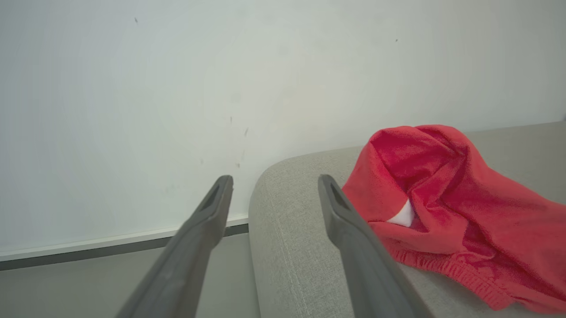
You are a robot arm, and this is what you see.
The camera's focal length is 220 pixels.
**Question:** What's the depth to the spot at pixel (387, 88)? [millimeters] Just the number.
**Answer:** 540

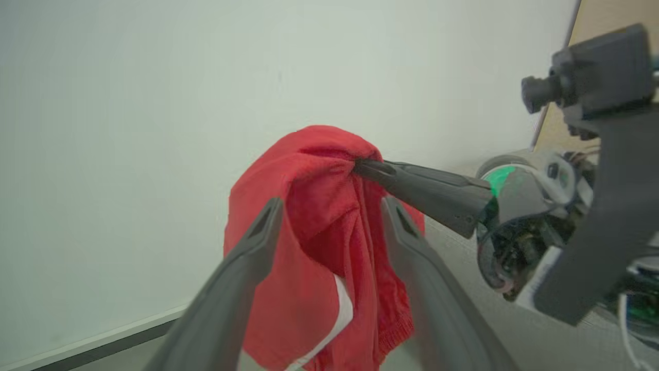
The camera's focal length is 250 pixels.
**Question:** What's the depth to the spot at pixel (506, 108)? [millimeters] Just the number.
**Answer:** 1040

